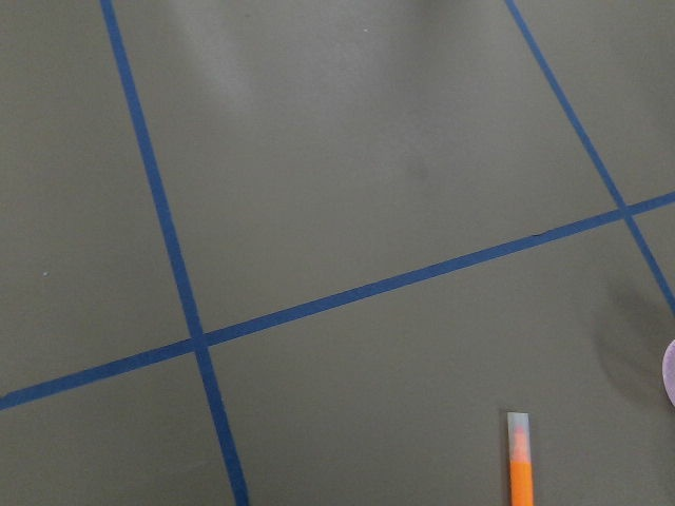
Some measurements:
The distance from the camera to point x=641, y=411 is 0.41 meters.
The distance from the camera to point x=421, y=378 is 0.39 meters.
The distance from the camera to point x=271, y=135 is 0.43 meters.
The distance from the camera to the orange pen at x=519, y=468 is 0.37 meters.
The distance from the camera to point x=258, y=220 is 0.40 meters.
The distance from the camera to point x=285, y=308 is 0.39 meters.
